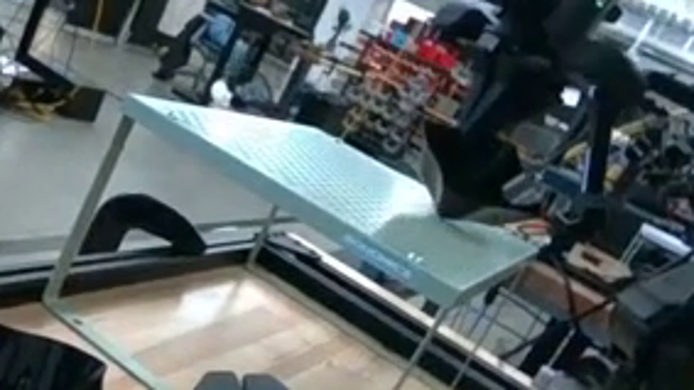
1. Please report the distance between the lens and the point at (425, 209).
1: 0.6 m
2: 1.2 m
1
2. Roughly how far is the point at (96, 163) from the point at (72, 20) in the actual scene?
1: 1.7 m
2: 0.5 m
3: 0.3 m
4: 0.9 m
4
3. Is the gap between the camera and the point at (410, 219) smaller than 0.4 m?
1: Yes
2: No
2
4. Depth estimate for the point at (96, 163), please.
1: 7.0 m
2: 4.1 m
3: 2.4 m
2
